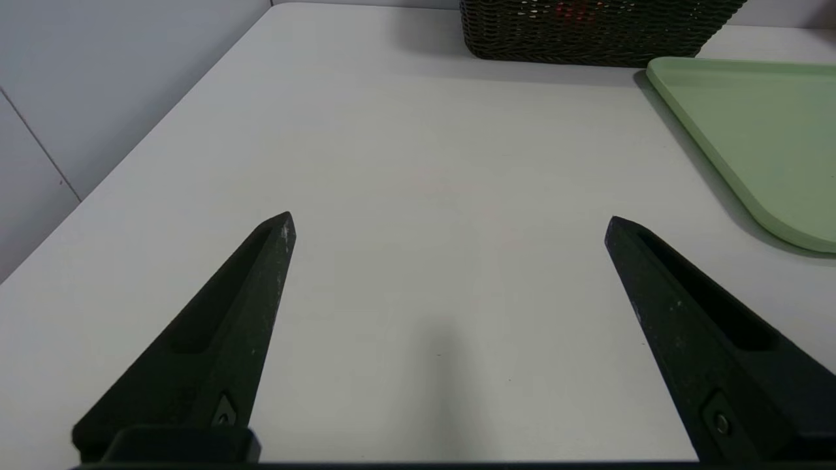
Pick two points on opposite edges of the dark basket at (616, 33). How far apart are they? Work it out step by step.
Physical size ≈ 23.6 cm
Edges: (464, 33), (713, 33)
Apparent size = 713 − 464 = 249 px
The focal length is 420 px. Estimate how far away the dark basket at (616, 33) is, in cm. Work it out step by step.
Depth = focal length × physical size / apparent size = 420 × 23.6 / 249 = 39.8 cm
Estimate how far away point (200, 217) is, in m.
0.253
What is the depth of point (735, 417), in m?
0.073
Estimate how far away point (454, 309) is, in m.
0.210
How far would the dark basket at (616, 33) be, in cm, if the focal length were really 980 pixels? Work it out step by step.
Depth = focal length × physical size / apparent size = 980 × 23.6 / 249 = 92.9 cm
